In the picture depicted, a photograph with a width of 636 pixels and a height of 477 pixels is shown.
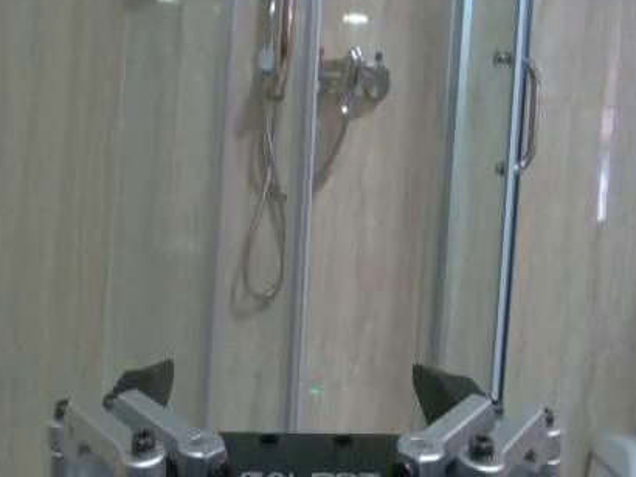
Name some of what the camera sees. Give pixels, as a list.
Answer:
- glass shower door (231,143)

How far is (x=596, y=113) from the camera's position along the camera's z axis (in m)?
1.318

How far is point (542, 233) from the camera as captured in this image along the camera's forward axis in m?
1.320

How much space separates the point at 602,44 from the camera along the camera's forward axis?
1310 mm

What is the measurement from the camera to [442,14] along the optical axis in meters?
1.266

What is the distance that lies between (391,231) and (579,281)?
478mm

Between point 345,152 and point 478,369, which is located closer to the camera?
point 478,369

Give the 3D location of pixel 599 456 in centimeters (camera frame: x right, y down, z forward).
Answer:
(65.8, 38.3, 128.0)

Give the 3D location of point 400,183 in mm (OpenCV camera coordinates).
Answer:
(202, -106, 1279)

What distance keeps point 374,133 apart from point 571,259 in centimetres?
54.5

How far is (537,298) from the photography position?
1325 mm

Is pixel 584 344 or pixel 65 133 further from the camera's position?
pixel 584 344

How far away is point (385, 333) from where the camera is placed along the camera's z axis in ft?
4.232

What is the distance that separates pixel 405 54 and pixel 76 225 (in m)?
0.824

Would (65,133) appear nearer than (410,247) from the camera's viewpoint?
Yes

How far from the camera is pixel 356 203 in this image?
1270 millimetres

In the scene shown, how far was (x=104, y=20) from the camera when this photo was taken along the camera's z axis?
1.055m

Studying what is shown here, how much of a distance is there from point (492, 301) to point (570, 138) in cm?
58.7
